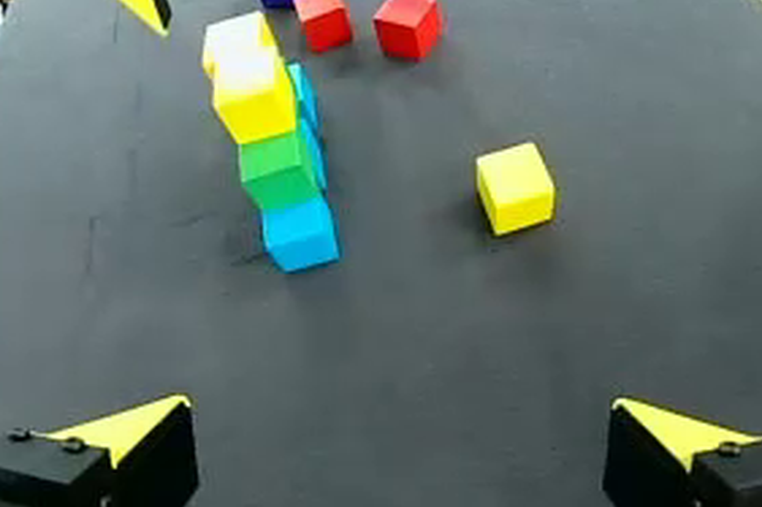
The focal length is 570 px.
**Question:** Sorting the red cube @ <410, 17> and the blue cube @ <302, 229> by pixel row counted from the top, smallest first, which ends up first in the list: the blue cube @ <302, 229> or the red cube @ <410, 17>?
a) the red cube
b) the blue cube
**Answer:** a) the red cube

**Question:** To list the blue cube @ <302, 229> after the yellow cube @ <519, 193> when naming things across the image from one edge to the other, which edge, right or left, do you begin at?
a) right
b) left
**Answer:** a) right

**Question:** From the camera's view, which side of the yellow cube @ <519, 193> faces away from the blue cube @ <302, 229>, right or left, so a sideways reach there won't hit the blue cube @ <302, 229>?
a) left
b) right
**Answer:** b) right

